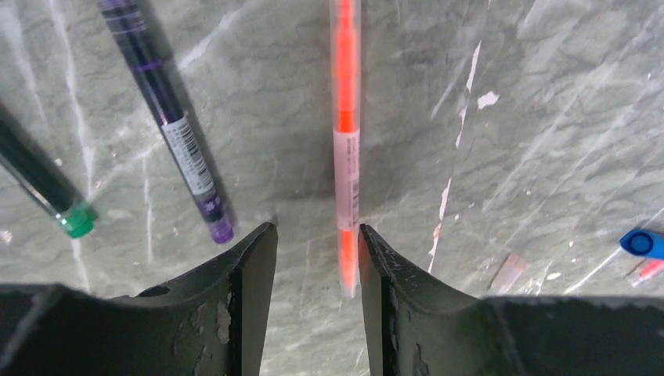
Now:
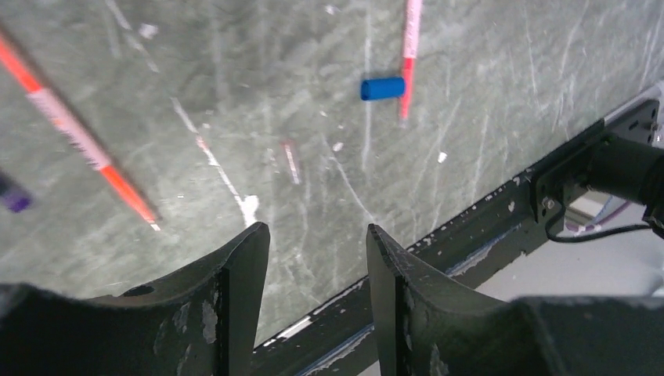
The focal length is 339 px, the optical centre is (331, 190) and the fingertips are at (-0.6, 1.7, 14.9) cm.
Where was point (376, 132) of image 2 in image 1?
[598, 275]
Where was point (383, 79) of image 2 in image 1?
[656, 233]
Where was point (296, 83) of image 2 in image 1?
[576, 207]
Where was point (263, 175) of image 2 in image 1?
[465, 278]
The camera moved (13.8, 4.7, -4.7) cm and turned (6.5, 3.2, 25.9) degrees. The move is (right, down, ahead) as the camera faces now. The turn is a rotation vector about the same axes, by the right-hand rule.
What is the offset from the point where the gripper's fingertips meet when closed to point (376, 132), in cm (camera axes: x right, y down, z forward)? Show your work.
Same point in image 1: (598, 275)
Lens distortion: small
With the camera's turn undone = (598, 275) rotated by (-6.5, -3.2, -25.9) degrees = (591, 192)
Parallax in x = 591 - 376 = 215 px
Pixels from centre = 591 - 331 = 260 px
Depth = (focal length * move right - pixels from centre * move ahead) / parallax = (339 * 13.8 - 260 * (-4.7)) / 215 = (4678.2 - (-1222)) / 215 = 5900.2 / 215 = 27.4 cm
Right of the camera = (x - centre x) * depth / focal length = (376 - 331) * 27.4 / 339 = 3.6 cm
Down from the camera = (y - centre y) * depth / focal length = (132 - 190) * 27.4 / 339 = -4.7 cm
Offset = (right, down, depth) - fingertips = (3.6, -4.7, 27.4) - (-0.6, 1.7, 14.9) = (4.2, -6.4, 12.5) cm
Between the fingers? no
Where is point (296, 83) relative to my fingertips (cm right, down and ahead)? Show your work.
Same point in image 1: (576, 207)
Lens distortion: small
With the camera's turn undone = (576, 207) rotated by (-6.5, -3.2, -25.9) degrees = (540, 143)
Parallax in x = 540 - 296 = 244 px
Pixels from centre = 540 - 331 = 209 px
Depth = (focal length * move right - pixels from centre * move ahead) / parallax = (339 * 13.8 - 209 * (-4.7)) / 244 = (4678.2 - (-982.3)) / 244 = 5660.5 / 244 = 23.2 cm
Right of the camera = (x - centre x) * depth / focal length = (296 - 331) * 23.2 / 339 = -2.4 cm
Down from the camera = (y - centre y) * depth / focal length = (83 - 190) * 23.2 / 339 = -7.3 cm
Offset = (right, down, depth) - fingertips = (-2.4, -7.3, 23.2) - (-0.6, 1.7, 14.9) = (-1.8, -9.0, 8.3) cm
Between the fingers? no
